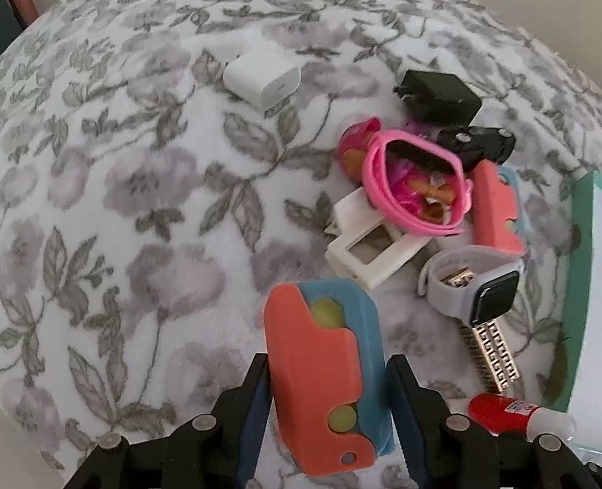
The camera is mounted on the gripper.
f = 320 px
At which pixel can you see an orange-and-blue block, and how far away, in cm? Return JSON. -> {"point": [323, 377], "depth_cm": 9.7}
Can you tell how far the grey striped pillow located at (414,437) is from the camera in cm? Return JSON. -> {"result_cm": null}
